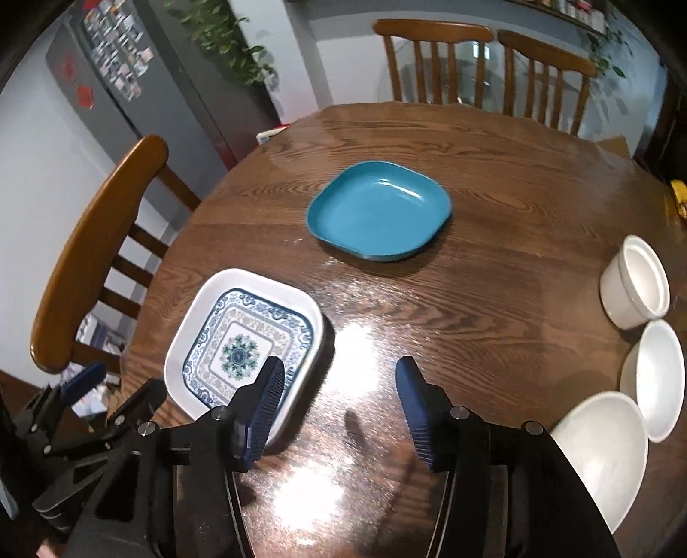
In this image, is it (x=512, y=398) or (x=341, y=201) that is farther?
(x=341, y=201)

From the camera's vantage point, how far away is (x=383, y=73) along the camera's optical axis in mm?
906

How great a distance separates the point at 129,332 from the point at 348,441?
1.775 meters

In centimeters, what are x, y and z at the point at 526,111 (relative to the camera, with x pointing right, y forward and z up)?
(74.9, 67.3, 73.4)

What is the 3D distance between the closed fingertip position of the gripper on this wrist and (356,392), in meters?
0.084

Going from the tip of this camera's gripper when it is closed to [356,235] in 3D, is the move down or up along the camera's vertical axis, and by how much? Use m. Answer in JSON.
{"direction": "up", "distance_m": 0.095}

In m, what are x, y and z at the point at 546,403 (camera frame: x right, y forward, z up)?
(0.172, 0.157, -0.092)

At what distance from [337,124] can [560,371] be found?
18.57 inches

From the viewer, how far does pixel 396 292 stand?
0.764ft

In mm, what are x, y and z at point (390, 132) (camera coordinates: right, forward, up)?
(78, 350, 248)

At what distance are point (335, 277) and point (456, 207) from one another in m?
0.155

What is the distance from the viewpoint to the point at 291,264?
0.272 meters

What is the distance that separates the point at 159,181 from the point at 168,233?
1462 millimetres

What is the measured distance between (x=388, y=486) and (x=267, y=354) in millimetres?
150

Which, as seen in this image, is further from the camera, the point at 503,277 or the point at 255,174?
the point at 255,174

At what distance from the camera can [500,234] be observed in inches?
9.28

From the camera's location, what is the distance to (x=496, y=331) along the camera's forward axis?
0.197 metres

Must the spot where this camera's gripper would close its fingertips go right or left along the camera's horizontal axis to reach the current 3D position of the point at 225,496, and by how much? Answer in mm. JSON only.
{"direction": "left", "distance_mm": 30}

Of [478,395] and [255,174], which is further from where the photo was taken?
[255,174]

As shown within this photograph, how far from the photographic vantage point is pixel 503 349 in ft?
0.618

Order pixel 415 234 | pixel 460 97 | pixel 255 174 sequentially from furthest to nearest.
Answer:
pixel 460 97, pixel 255 174, pixel 415 234

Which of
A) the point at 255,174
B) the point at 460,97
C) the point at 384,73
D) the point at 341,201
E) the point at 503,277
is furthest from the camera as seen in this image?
the point at 384,73

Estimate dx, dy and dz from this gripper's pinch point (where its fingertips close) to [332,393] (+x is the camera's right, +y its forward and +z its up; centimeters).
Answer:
(-0.7, 7.5, -4.4)

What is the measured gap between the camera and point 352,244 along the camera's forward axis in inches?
10.28

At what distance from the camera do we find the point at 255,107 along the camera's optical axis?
3.264 ft

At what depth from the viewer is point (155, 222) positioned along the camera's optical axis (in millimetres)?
1430

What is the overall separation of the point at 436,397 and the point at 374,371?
0.120m
